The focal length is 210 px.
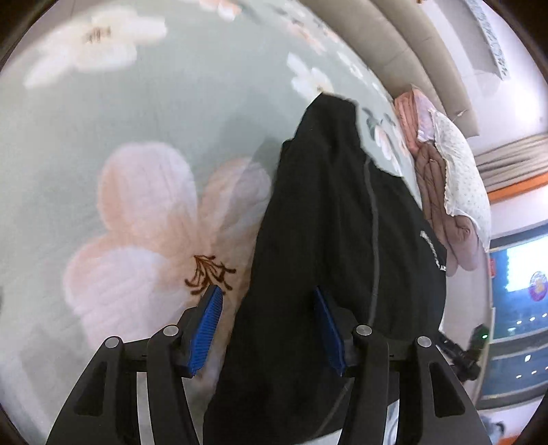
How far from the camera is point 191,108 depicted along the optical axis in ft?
0.537

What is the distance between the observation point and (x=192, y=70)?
170 mm

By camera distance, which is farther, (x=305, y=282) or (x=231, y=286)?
(x=231, y=286)

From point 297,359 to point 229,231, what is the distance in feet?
0.356

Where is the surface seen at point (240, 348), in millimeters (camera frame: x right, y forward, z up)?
(-20, 127, -77)

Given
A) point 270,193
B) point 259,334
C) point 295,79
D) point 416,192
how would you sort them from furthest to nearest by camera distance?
point 416,192 > point 295,79 > point 270,193 > point 259,334

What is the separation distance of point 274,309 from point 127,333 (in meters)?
0.101

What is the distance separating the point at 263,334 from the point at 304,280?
0.045 meters

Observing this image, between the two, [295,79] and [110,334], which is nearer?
[110,334]

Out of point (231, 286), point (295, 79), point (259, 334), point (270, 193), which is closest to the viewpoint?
point (259, 334)

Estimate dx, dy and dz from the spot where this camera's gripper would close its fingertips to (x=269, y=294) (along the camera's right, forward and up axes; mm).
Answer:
(-1, 4, -5)

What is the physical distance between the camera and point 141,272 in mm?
119

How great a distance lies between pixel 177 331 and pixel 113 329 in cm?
7.1

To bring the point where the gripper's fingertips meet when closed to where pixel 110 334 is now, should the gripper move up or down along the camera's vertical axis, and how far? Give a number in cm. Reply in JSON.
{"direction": "down", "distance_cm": 3.0}

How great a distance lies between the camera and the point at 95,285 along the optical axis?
0.096 metres

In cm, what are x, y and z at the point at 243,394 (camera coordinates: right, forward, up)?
(-1.9, 11.3, -10.9)

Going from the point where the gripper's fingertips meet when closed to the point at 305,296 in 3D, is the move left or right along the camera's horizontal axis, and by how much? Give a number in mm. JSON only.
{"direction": "right", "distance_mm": 22}

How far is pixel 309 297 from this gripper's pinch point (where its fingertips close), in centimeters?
2.6

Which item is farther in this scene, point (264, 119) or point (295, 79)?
point (295, 79)

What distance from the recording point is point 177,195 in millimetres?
145

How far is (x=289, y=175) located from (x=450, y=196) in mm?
826

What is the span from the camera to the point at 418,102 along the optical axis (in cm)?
82.2

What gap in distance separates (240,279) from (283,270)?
0.044 metres

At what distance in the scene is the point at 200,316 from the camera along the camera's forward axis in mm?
87

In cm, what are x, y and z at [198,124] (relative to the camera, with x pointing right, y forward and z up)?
(-6.6, 16.6, 9.9)

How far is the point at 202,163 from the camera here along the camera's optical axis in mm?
163

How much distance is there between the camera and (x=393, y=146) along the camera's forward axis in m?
0.608
